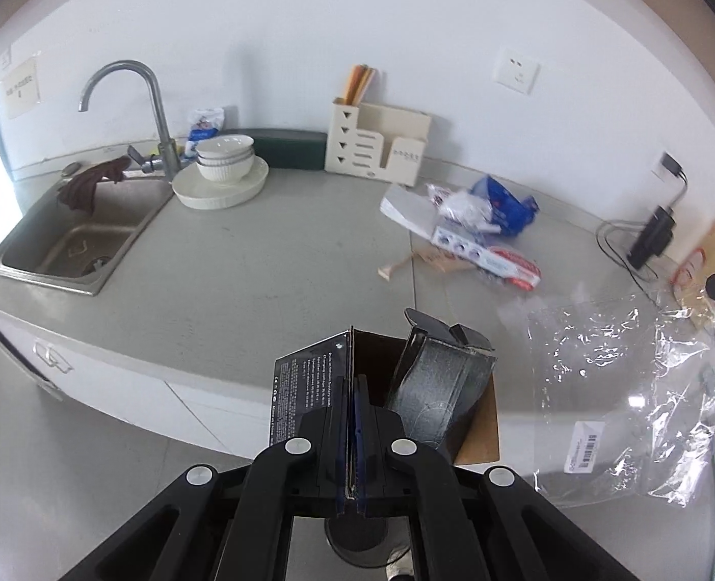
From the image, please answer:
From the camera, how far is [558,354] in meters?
0.419

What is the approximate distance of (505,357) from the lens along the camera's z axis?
1.316 ft

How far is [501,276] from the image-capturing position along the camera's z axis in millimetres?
506

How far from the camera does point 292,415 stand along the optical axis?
138 millimetres

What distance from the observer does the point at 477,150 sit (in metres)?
0.669

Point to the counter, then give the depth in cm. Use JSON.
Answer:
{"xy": [222, 279], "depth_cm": 42.1}

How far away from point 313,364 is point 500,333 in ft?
1.205

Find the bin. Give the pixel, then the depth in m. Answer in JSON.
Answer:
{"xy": [359, 540], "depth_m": 0.750}

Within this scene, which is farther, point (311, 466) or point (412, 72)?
point (412, 72)

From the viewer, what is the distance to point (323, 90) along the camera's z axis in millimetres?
599

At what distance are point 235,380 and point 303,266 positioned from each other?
20.1 cm

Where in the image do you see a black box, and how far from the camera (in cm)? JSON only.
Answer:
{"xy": [313, 381], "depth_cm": 13.9}

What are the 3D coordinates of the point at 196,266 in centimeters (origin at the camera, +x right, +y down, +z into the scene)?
(-24.4, -4.0, 43.2)

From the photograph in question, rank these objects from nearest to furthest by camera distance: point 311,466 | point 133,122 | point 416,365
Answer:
1. point 311,466
2. point 416,365
3. point 133,122

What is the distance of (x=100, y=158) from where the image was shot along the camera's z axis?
666 millimetres

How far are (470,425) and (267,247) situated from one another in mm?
406

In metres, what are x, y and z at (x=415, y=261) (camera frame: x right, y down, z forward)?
(0.094, -0.047, 0.503)

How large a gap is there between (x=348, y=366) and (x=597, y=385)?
494 mm

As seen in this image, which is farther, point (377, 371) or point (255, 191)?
point (255, 191)

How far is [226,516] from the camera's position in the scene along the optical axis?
2.35 inches
